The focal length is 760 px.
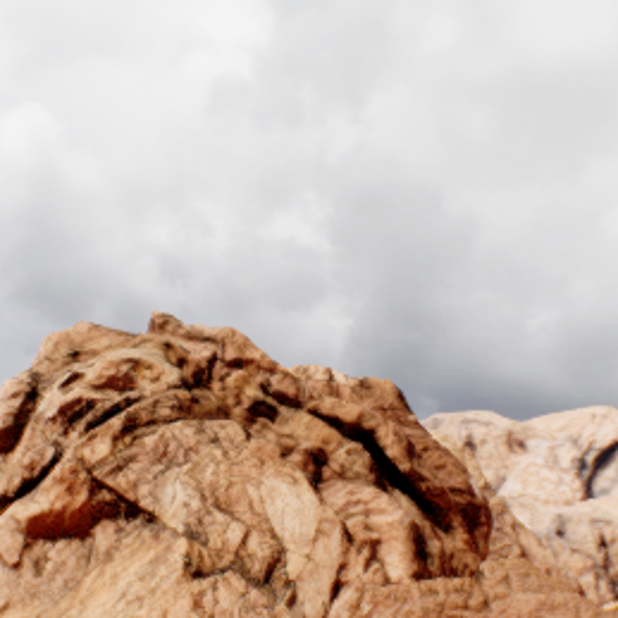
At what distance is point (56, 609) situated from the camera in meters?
33.3

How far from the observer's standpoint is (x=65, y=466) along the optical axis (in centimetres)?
3623

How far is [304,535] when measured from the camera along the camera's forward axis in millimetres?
37357

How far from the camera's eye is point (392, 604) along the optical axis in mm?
35704

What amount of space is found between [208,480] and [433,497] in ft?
52.7

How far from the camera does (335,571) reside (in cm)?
3709

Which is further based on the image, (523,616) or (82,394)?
(82,394)

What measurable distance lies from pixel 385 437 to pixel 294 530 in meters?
11.5

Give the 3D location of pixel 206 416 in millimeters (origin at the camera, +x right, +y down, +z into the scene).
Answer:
(-5883, 6465, 41884)

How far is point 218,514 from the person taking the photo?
36.2 metres

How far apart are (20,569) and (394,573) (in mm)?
18754

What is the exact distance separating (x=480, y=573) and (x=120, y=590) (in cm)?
1743

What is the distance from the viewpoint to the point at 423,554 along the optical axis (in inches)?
1633

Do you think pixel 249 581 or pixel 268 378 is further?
pixel 268 378

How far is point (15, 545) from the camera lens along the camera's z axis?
35027 mm

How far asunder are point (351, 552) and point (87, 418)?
15161 mm

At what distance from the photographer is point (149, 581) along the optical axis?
108 feet

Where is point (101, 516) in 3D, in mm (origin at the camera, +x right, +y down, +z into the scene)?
(-10302, 10593, 36169)

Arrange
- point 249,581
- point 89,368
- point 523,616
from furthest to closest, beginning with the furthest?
point 89,368, point 249,581, point 523,616

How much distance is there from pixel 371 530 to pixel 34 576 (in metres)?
17.2

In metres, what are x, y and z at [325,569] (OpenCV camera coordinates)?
(0.66, 13.14, 36.87)

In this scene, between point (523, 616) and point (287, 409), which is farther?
point (287, 409)

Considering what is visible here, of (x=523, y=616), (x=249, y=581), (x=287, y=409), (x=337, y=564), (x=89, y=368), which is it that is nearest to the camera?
(x=523, y=616)
